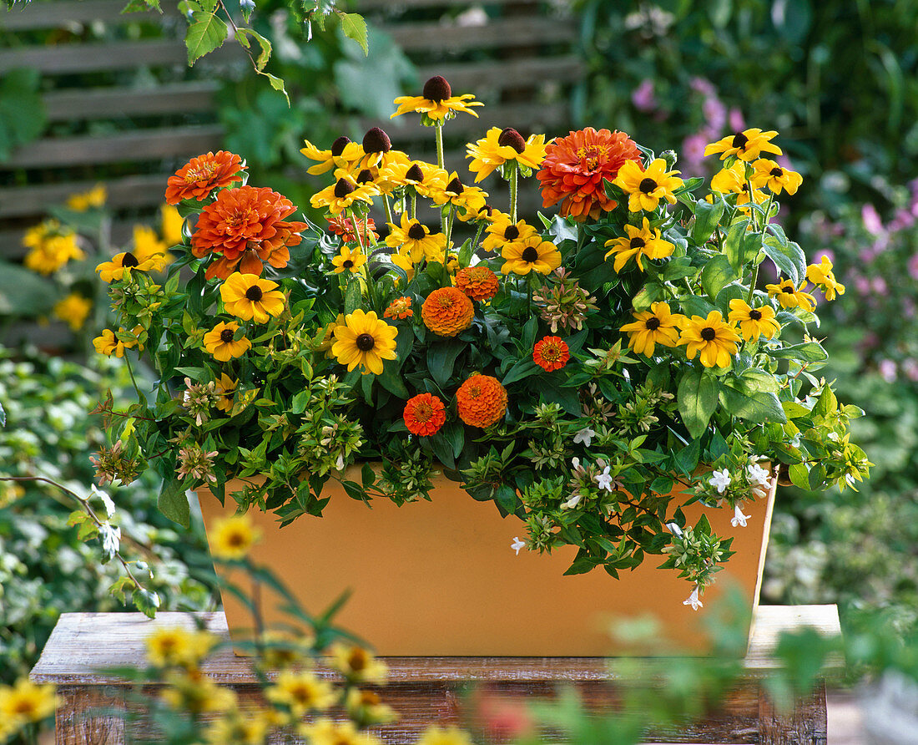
<question>Range to the orange zinnia flower at (x=246, y=231) (m)? Number only.</question>
<answer>1.018</answer>
<question>Camera distance of the black-eyed susan flower at (x=436, y=102) (m)? Number only.</question>
<answer>1.071</answer>
<question>how far away is the black-eyed susan flower at (x=436, y=102) from the green leaf at (x=697, y=399)
(Unit: m) Number only.</question>
<answer>0.331</answer>
<question>Distance between the orange zinnia flower at (x=246, y=231) and the flower arrangement in box at (x=488, y=342) please
(Unit: m) Number only.</question>
<answer>0.219</answer>
<question>i need the depth for the green leaf at (x=697, y=399)
(Unit: m) Number only.</question>
<answer>1.007</answer>
<question>Depth estimate for the flower arrangement in box, please. (Unit: m) Number only.</question>
<answer>1.063</answer>
<question>Tell me how far it is between the spot at pixel (x=279, y=501) and the spot at pixel (x=429, y=487). (Unit: m) Number only.</question>
<answer>0.126</answer>
